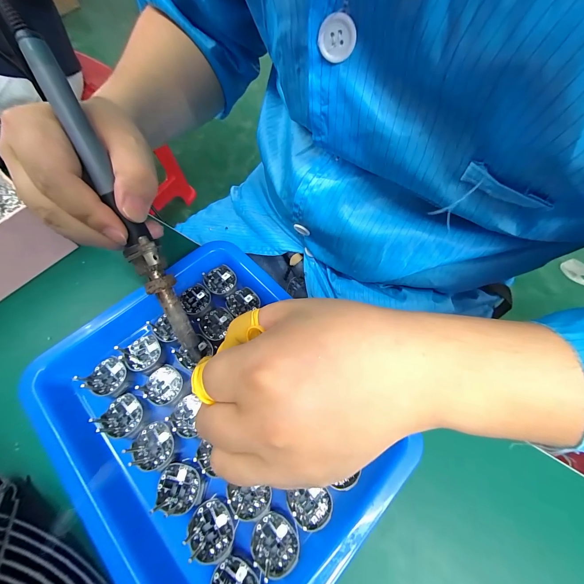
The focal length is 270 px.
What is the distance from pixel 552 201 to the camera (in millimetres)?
142

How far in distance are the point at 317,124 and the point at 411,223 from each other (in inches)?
4.31

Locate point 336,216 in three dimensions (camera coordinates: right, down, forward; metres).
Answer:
(0.040, -0.067, 0.242)

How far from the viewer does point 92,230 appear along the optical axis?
0.542 feet

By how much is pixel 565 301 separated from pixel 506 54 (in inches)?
52.13

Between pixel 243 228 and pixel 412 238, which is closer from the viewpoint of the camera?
pixel 412 238

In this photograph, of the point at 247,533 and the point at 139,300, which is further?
the point at 139,300

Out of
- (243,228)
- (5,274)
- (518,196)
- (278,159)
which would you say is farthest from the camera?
(243,228)

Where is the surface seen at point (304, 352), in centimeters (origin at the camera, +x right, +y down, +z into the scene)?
(0.5, 2.5, 11.3)

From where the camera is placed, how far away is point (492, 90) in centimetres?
11.6

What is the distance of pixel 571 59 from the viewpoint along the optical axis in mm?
90

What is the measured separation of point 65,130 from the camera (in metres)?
0.16

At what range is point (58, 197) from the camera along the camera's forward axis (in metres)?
0.15

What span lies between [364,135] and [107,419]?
0.25 metres

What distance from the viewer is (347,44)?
0.477 feet

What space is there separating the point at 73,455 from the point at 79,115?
0.670 ft

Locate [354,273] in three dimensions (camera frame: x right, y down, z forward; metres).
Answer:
(0.068, -0.020, 0.290)

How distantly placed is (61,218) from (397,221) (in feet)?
0.78

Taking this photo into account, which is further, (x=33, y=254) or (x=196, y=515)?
(x=33, y=254)

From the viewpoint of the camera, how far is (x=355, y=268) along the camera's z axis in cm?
28.4

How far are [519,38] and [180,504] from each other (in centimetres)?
27.5

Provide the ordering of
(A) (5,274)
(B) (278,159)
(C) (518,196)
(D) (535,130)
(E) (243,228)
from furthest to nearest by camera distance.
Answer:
1. (E) (243,228)
2. (B) (278,159)
3. (A) (5,274)
4. (C) (518,196)
5. (D) (535,130)

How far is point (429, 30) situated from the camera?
11.5 cm
